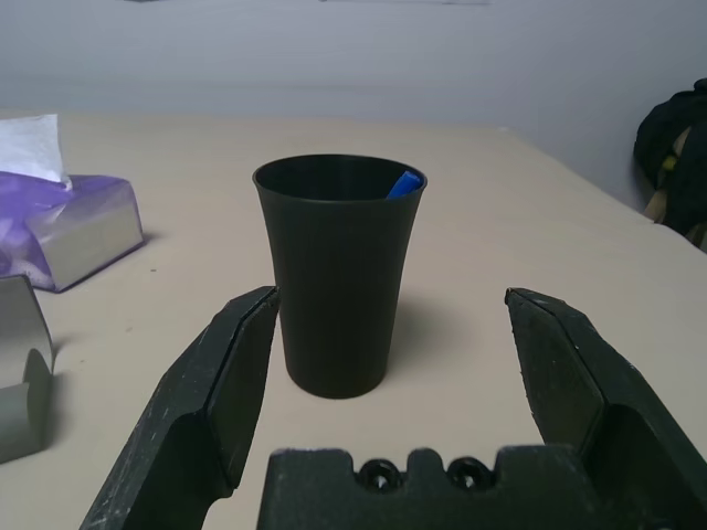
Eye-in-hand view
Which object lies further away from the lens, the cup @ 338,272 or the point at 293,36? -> the point at 293,36
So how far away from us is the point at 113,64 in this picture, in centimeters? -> 135.5 cm
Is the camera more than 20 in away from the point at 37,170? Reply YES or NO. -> NO
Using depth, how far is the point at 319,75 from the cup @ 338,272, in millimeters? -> 1304 mm
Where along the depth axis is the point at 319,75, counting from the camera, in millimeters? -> 1361 mm
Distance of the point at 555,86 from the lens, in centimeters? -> 137.1 cm
